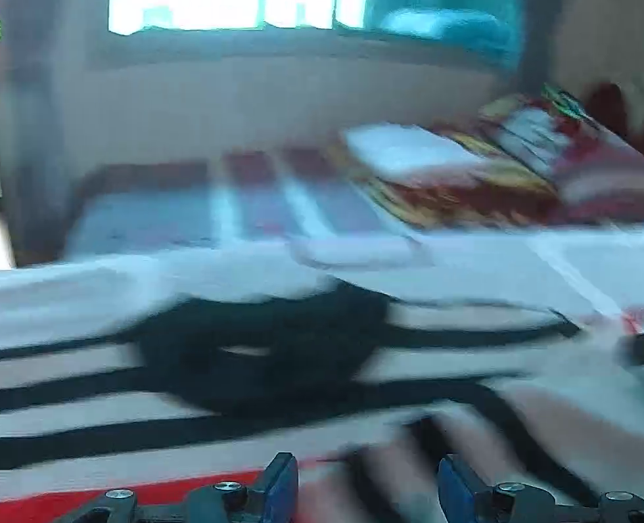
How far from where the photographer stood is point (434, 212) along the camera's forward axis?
1.233m

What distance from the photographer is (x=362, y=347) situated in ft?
0.825

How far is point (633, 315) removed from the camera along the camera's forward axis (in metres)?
0.310

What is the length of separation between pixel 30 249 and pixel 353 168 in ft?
3.655

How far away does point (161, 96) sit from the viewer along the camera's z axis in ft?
5.203

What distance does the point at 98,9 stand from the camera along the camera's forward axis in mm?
1396

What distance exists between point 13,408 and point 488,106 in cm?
205.6

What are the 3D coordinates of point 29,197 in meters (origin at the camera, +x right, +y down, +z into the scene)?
(-0.969, -0.250, 1.419)

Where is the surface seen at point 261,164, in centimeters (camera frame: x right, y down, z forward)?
(-20.7, -33.5, 166.1)

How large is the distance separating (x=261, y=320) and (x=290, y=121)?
1.590 m

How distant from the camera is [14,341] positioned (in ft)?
0.794

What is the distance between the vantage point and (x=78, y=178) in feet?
5.199

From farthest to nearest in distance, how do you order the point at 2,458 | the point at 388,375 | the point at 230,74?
the point at 230,74 > the point at 388,375 > the point at 2,458

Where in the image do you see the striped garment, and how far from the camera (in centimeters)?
[159, 406], 20.6 centimeters

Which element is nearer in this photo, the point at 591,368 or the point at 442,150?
the point at 591,368

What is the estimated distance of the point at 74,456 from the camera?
6.89 inches

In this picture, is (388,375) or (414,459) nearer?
(414,459)

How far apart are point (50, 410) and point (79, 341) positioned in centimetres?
5.6
